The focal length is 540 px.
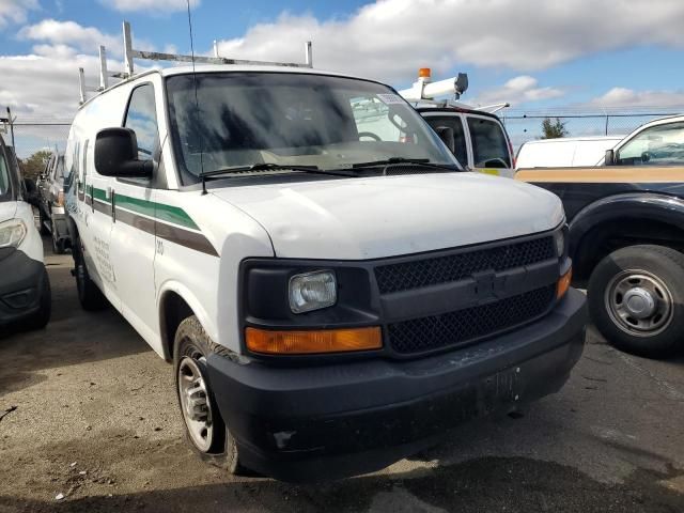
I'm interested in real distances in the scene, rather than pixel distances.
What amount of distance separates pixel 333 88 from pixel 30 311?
11.9 feet

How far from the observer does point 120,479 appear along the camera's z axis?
111 inches

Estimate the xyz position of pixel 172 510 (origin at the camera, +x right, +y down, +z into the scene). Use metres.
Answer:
(-0.80, 1.19, 2.55)

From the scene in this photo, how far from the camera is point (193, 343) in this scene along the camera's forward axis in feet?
8.38

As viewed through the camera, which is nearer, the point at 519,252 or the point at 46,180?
the point at 519,252

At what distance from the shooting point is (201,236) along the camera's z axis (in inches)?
95.2

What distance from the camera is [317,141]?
3193mm

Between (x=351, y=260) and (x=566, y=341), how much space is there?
1293 millimetres

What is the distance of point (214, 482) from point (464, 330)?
1.48 metres

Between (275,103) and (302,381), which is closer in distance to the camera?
(302,381)

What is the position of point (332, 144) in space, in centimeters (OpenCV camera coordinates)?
(-5, -66, 323)

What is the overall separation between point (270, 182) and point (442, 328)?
3.66ft

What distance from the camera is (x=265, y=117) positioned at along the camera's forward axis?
10.3 ft

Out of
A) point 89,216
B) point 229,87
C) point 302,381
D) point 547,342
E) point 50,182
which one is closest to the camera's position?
point 302,381

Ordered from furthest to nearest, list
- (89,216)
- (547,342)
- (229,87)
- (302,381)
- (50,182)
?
(50,182), (89,216), (229,87), (547,342), (302,381)

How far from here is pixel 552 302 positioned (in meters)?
2.79

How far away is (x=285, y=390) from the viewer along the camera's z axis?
1.97 meters

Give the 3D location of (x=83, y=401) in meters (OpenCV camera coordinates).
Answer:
(-1.80, 1.01, 3.78)

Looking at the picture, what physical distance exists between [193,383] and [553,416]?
2.19m

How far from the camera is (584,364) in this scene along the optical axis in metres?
4.21

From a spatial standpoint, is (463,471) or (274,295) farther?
(463,471)

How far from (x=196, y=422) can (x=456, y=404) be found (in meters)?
1.42

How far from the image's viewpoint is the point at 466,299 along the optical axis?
2.31 meters
